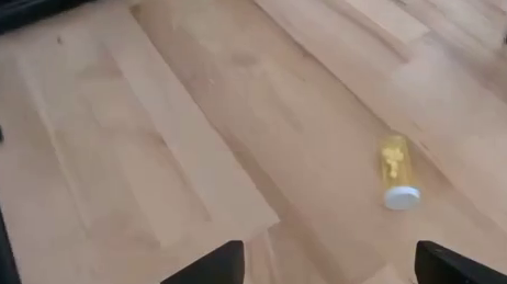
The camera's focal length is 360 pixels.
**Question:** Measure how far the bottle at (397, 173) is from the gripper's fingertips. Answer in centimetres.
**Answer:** It measures 22.1 centimetres.

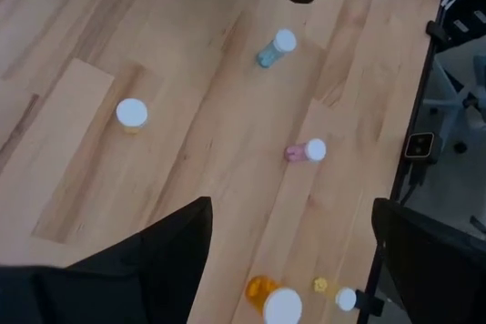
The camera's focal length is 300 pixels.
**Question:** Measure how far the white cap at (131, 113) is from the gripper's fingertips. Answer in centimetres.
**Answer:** It measures 21.5 centimetres.

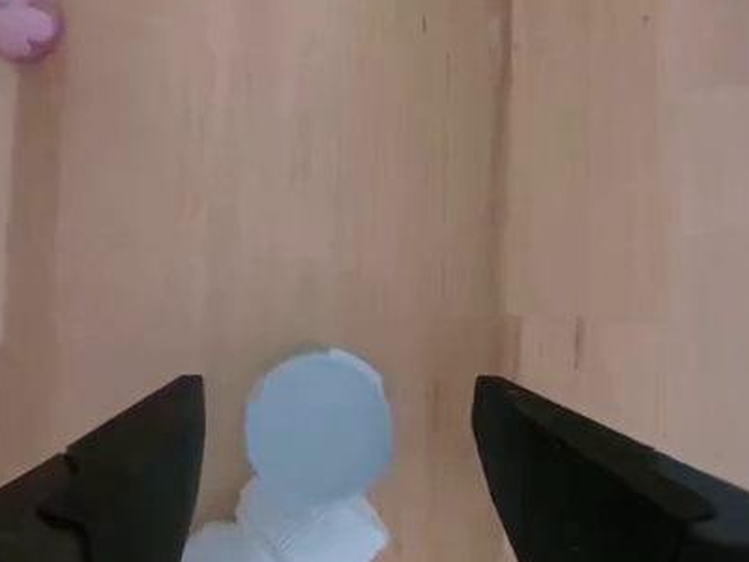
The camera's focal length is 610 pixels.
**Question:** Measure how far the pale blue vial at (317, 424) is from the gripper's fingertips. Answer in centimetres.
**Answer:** It measures 0.8 centimetres.

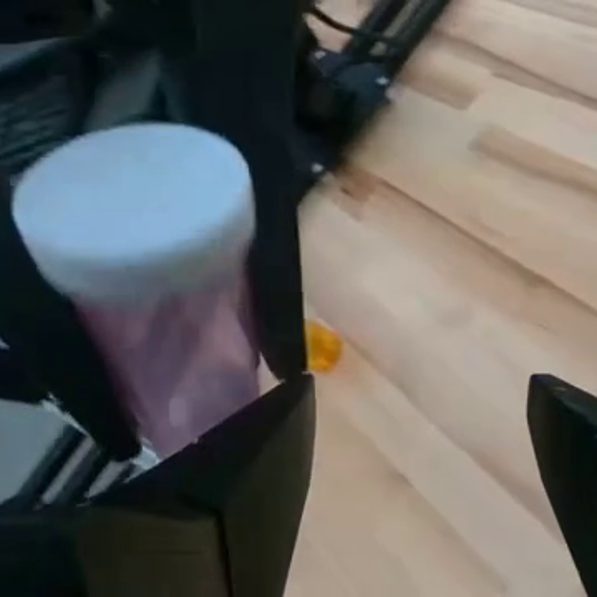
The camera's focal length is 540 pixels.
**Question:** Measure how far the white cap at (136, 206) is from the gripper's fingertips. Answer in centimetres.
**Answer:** It measures 6.9 centimetres.

